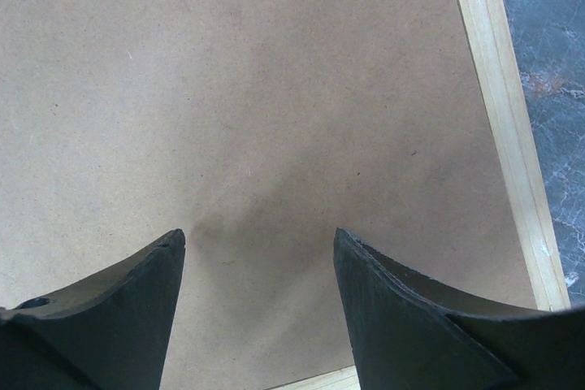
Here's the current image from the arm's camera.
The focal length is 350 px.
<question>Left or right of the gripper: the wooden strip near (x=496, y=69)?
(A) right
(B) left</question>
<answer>(A)</answer>
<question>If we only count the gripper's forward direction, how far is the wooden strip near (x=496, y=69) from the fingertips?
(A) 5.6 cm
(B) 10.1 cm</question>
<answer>(A)</answer>
